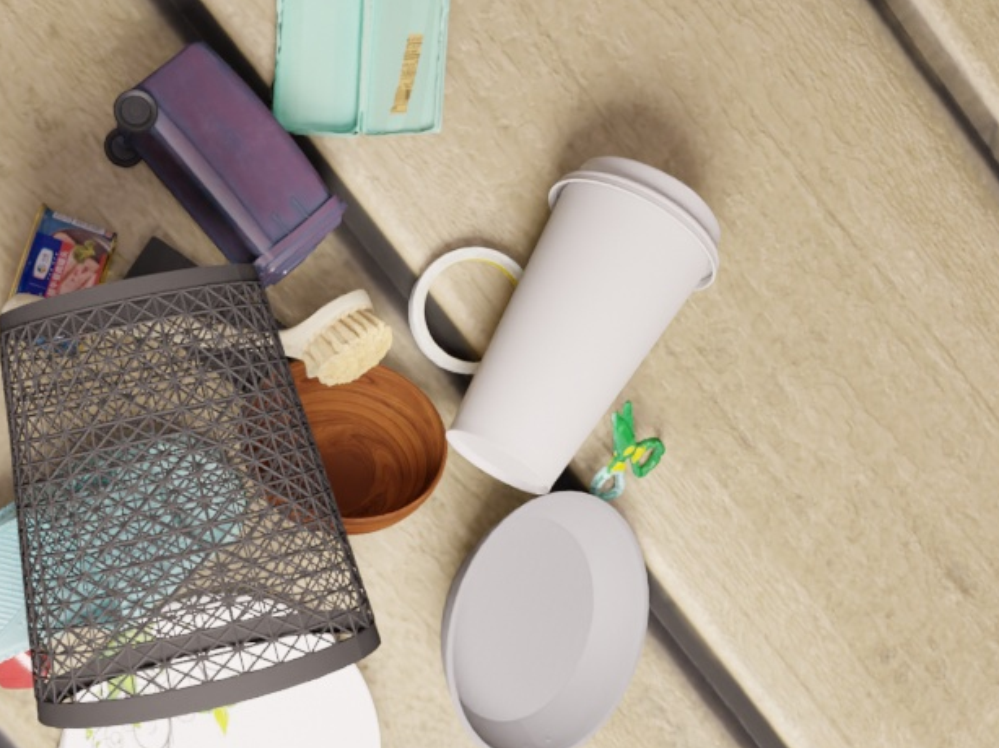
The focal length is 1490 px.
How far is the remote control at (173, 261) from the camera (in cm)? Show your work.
Edges: (135, 257), (239, 363)
Real size parallel to the image plane: about 10.8 cm
Apparent size = sqrt((239 - 135)^2 + (363 - 257)^2) = 148 px
Distance = focal length * real size / apparent size = 1490 * 10.8 / 148 = 108.7 cm
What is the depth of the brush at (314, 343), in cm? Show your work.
Edges: (6, 313), (374, 306)
Real size parallel to the image plane: about 25.5 cm
Apparent size = sqrt((374 - 6)^2 + (313 - 306)^2) = 368 px
Distance = focal length * real size / apparent size = 1490 * 25.5 / 368 = 103.2 cm
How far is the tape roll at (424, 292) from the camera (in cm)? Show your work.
Edges: (489, 247), (434, 365)
Real size parallel to the image plane: about 9.7 cm
Apparent size = sqrt((489 - 434)^2 + (365 - 247)^2) = 130 px
Distance = focal length * real size / apparent size = 1490 * 9.7 / 130 = 111.2 cm
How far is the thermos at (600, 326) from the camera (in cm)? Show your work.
Edges: (675, 177), (458, 454)
Real size parallel to the image plane: about 24.7 cm
Apparent size = sqrt((675 - 458)^2 + (454 - 177)^2) = 352 px
Distance = focal length * real size / apparent size = 1490 * 24.7 / 352 = 104.6 cm
